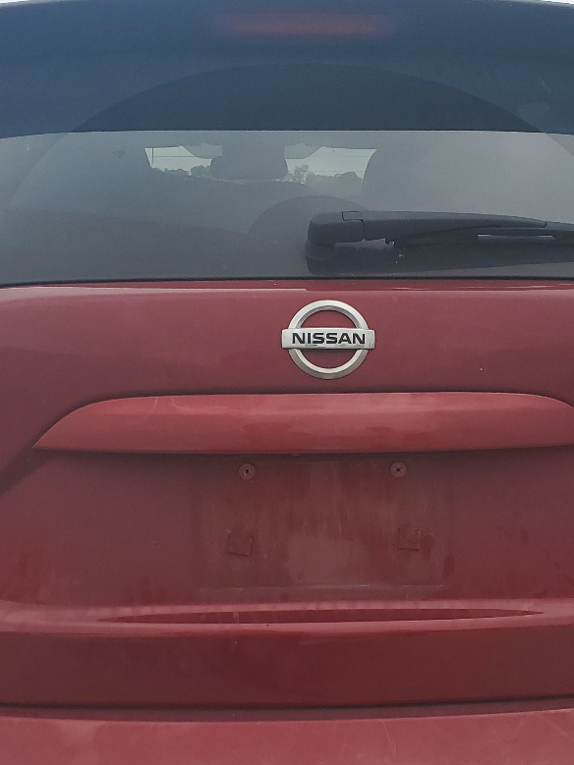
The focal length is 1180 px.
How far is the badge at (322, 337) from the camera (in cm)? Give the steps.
Edge pixels: (297, 311), (356, 368)
Actual size ≈ 9.6 cm
Apparent size = √((356 - 297)² + (368 - 311)²) = 82 px
Depth = focal length × actual size / apparent size = 1180 × 9.6 / 82 = 138.1 cm
